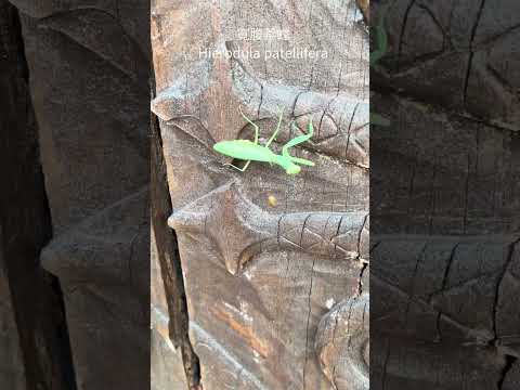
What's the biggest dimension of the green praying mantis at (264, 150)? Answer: 69 mm
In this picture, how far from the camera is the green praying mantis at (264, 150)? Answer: 652 mm
